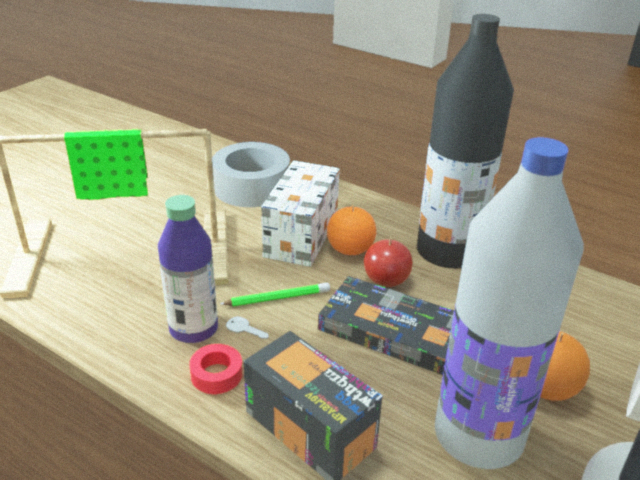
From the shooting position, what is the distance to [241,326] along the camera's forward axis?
2.579ft

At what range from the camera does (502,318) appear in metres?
0.537

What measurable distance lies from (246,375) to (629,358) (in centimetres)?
42.8

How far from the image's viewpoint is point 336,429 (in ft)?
1.904

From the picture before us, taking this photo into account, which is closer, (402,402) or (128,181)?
(402,402)

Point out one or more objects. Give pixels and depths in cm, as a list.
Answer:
- box (389, 323): 76.3 cm
- pencil (277, 295): 82.5 cm

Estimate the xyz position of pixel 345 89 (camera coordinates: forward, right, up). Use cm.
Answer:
(325.0, 12.1, 71.3)

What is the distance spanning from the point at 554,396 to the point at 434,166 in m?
0.302

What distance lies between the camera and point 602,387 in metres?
0.725

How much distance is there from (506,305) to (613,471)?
0.655 ft

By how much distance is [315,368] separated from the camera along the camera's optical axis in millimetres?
638

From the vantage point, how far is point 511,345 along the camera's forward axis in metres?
0.549

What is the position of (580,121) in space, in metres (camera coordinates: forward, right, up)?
(3.015, 1.145, 0.521)

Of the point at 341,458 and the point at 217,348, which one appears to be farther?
the point at 217,348

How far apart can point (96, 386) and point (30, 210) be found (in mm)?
366

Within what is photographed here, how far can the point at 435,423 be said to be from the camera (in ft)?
2.207

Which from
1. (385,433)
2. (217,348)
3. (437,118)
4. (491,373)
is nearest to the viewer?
(491,373)

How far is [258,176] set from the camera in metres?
0.981
